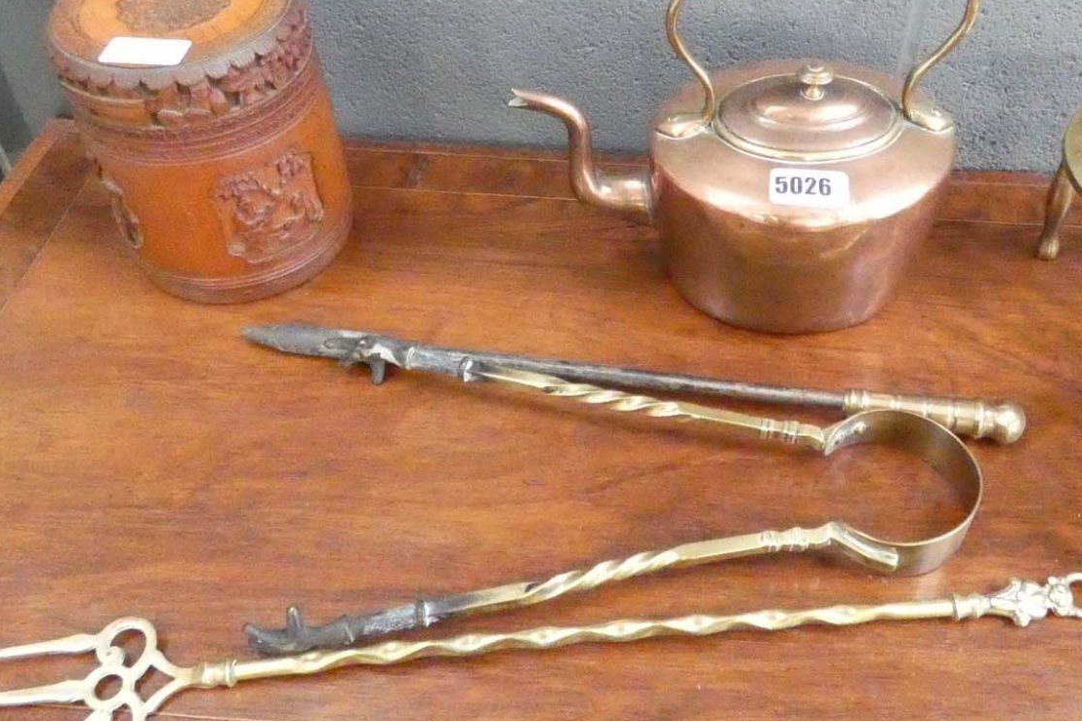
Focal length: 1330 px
Find the distance between the carved bamboo brush pot near x=204, y=119 and the kettle lid near x=808, y=113. Report lengths in cm.
Roughly 30.9 centimeters
What size is the kettle lid near x=808, y=113 along its longest edge? Report lengths in cm.
Roughly 9.4 centimeters
Range to the copper kettle near x=787, y=158? Report lengths in cm.
Roughly 68.3 centimeters
